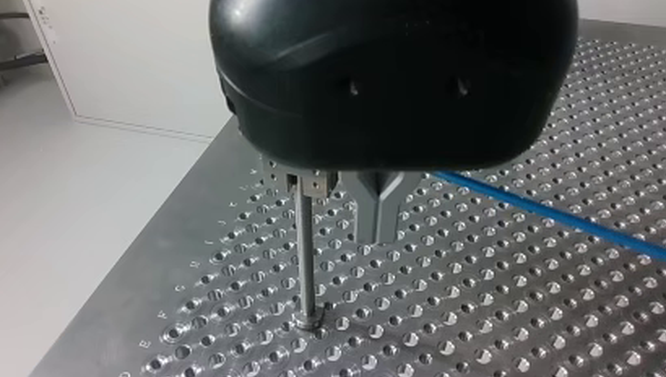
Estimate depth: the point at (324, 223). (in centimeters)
About 35.0 cm.
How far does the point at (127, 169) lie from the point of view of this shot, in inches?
Roughly 58.4 in from the viewpoint.
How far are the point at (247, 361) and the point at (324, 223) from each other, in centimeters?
I'd say 11.5 cm.
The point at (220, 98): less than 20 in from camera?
no
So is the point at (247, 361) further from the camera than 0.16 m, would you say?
yes
